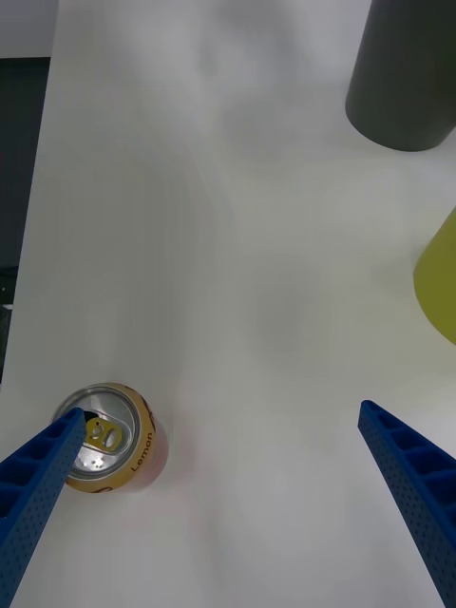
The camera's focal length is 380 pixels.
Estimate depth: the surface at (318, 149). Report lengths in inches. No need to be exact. 21
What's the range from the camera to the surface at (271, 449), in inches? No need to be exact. 13
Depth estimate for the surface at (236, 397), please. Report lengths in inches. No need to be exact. 14
